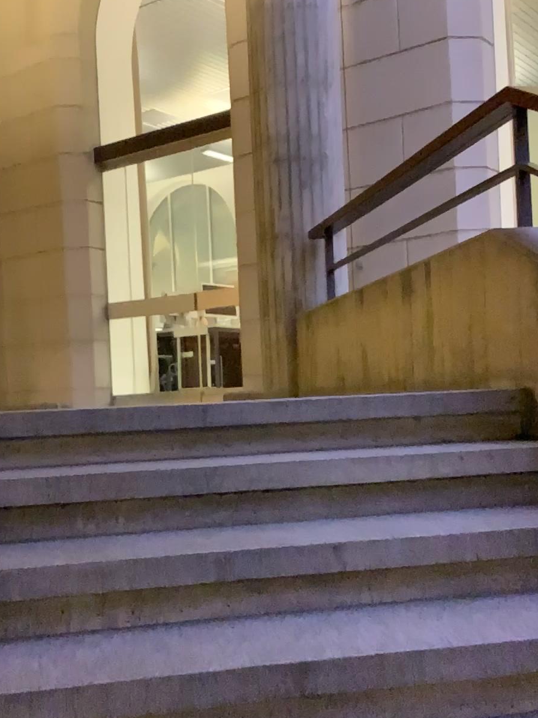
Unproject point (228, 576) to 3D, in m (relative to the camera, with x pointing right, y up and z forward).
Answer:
(-0.09, -0.46, 2.03)

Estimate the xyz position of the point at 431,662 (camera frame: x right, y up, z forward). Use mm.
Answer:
(303, -564, 1774)

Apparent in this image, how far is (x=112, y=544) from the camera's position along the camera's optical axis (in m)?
2.08

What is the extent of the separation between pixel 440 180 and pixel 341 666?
98.8 inches

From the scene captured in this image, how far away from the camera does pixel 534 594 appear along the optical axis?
6.87 feet

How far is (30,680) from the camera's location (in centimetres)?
161

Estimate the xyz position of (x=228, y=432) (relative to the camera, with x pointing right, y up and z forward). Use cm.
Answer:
(-11, -21, 267)

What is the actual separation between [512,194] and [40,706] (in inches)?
87.2

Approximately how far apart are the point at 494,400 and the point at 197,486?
989mm

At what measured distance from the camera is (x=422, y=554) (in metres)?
2.10

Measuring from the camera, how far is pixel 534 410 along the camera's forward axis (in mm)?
2827

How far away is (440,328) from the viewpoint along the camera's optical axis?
11.5 feet

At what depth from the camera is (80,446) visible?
8.30 feet

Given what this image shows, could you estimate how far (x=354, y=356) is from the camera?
4422mm

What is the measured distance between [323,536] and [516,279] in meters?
1.22

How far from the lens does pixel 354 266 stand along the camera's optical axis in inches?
181
